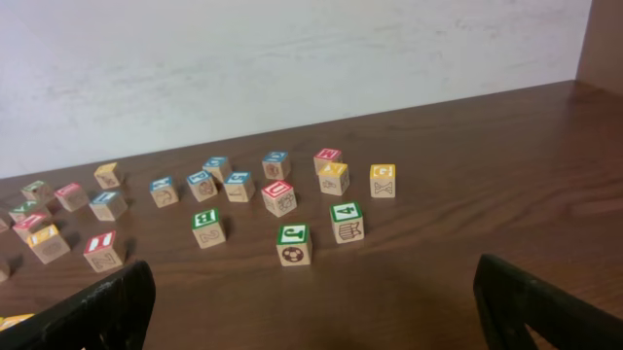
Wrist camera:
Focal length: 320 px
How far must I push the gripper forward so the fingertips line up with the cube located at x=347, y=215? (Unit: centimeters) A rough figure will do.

Approx. 21 cm.

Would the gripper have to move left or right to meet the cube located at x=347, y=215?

Looks like right.

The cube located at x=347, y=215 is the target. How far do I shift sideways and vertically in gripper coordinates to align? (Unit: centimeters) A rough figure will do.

You'd move 4 cm to the right and 10 cm down.

